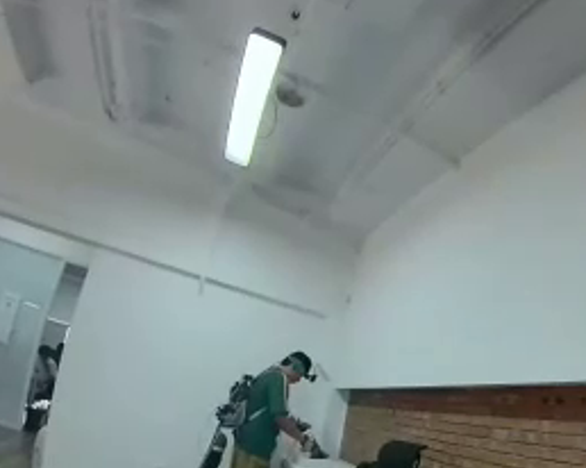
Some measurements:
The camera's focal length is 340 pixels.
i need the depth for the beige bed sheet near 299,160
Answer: I can't tell, because I don't see any beige bed sheet.
Depth reading at point 207,296?
Answer: ~3.39 m
Check which of point 116,419 and point 185,203 is farther from the camera.
Answer: point 185,203
At which pixel can you see a distant standing person, and how far away, in metres?
Answer: 253,448, 2.20 m
